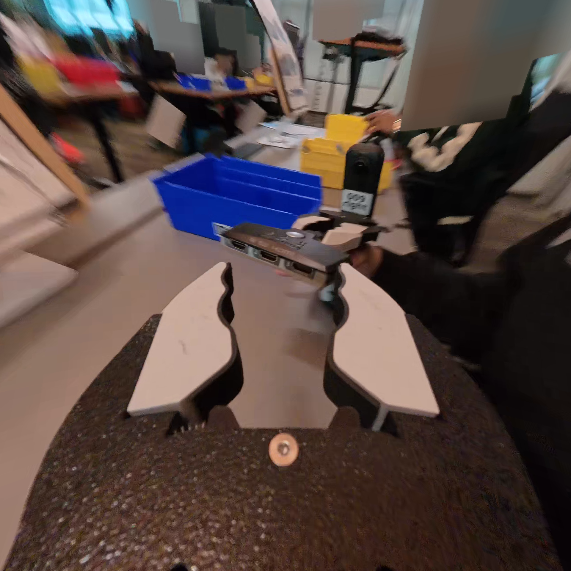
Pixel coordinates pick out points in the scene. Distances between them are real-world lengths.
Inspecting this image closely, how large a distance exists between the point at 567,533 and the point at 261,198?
2.165 feet

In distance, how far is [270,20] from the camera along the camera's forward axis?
0.921 meters

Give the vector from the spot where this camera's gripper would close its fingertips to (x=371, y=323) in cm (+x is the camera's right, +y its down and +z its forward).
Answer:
(3.1, 2.4, -5.7)

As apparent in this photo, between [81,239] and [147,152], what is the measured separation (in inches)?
133.69

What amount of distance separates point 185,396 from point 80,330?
1.157 feet

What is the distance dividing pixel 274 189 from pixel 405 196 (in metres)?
0.728

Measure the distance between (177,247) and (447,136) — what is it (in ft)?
3.340

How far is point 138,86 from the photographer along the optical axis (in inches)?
146.74

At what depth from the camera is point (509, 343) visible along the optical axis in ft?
0.920

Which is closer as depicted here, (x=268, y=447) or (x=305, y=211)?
(x=268, y=447)

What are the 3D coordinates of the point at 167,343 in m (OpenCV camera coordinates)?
(-0.038, 0.019, 0.078)

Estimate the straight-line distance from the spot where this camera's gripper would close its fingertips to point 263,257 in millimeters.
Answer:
27

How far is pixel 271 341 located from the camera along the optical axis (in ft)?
1.067

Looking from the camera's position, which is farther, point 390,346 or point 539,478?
point 539,478

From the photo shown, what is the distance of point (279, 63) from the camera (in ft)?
3.040

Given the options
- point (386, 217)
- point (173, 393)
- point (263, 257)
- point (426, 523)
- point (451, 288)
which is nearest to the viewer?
point (426, 523)

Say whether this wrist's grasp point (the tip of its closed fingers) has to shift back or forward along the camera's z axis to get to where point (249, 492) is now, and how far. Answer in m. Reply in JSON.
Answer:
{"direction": "back", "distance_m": 0.100}

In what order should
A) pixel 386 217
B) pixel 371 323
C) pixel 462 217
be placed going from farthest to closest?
pixel 462 217 > pixel 386 217 > pixel 371 323

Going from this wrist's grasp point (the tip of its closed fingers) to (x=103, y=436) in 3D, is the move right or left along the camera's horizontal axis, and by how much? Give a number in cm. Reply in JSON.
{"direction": "left", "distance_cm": 4.1}

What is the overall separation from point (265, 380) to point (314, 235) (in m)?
0.187

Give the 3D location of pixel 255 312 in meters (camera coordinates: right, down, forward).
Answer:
(-0.046, 0.041, 0.362)

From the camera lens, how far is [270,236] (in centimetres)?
17.3

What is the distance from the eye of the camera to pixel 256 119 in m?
3.652

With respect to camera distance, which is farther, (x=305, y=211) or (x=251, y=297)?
(x=305, y=211)

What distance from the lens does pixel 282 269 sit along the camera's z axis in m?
0.160

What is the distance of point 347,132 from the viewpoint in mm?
1337

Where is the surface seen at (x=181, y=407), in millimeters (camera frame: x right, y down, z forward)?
(-26, 31, 61)
